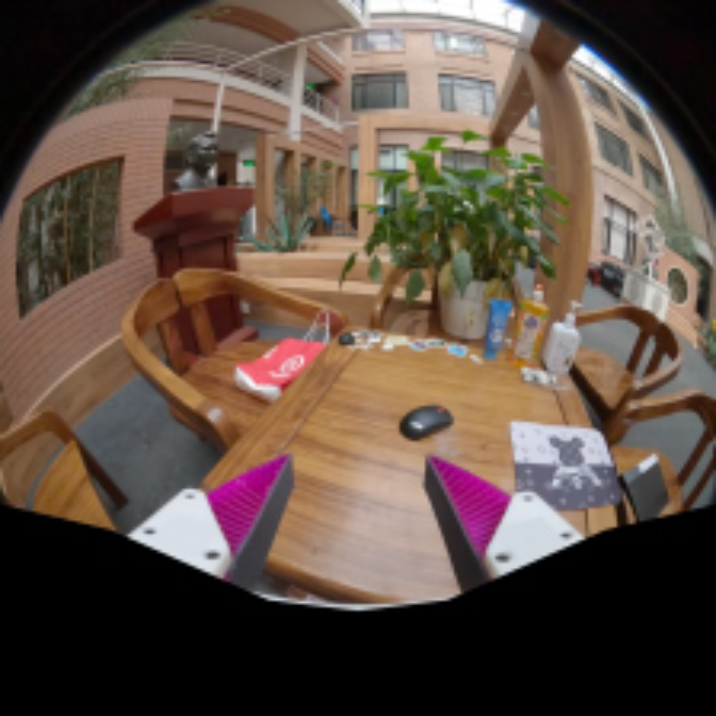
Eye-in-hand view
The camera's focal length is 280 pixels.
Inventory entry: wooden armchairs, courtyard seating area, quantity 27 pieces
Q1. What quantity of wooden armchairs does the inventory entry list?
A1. 27 pieces

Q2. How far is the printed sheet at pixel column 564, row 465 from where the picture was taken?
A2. 36.5 centimetres or so.

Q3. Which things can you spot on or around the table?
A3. A computer mouse, a patterned mat, bottles, a blue tube, small stickers or cards, a potted plant, a red and white bag and wooden chairs.

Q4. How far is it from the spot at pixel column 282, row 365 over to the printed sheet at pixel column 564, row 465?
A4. Estimated: 83.1 centimetres.

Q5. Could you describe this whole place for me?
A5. A wooden table with chairs around it stands in a bright courtyard-like space surrounded by brick walls and windows. Various small items and a leafy plant are on the table, and a dark bust sits on a reddish pedestal behind it. Two gripper fingers with magenta inner faces reach in from the bottom.

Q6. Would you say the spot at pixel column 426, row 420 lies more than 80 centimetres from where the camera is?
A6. no

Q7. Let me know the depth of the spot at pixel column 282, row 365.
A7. I'd say 90.0 centimetres.

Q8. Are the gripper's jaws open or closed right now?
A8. The gripper is open, with a wide gap between its two jaws.

